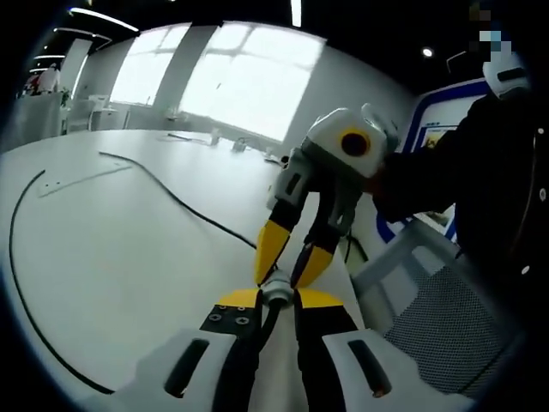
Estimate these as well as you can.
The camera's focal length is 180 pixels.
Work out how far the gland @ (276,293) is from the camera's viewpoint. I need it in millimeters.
It's 114 millimeters away.
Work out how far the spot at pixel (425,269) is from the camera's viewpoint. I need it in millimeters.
It's 195 millimeters away.
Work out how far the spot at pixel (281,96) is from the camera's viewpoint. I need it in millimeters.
It's 2072 millimeters away.
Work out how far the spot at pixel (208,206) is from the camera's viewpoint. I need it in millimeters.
It's 355 millimeters away.
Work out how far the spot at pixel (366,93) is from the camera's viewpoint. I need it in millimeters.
It's 1876 millimeters away.
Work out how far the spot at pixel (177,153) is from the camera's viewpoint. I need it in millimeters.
It's 647 millimeters away.
